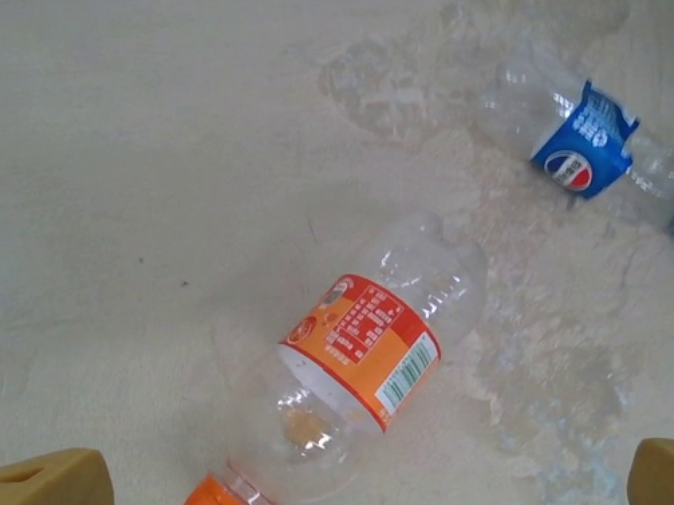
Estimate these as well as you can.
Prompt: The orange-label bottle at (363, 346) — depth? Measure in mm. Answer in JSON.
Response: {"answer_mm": 196}

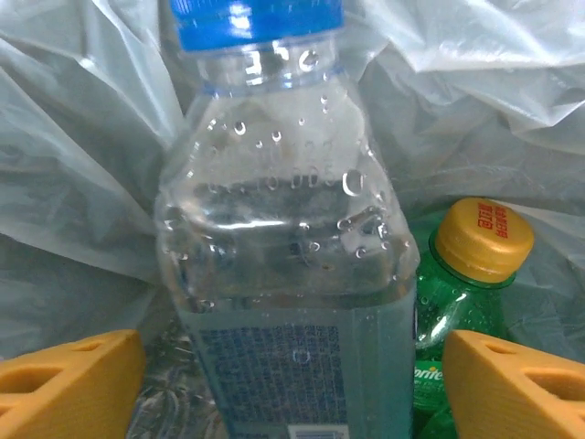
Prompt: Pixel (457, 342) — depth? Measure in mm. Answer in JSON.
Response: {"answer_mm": 86}

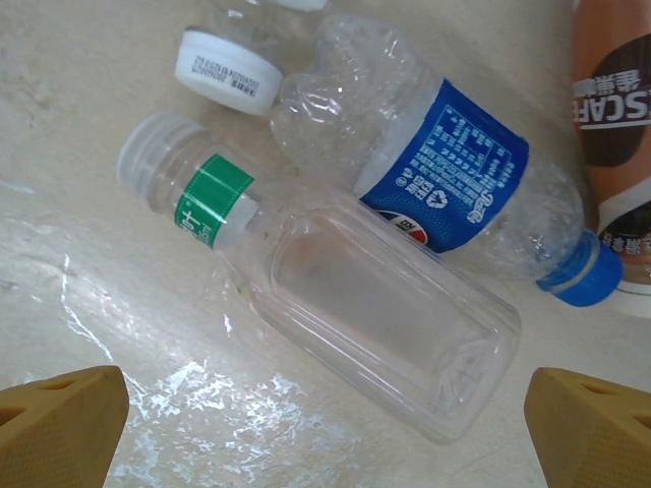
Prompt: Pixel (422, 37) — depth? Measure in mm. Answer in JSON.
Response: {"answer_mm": 185}

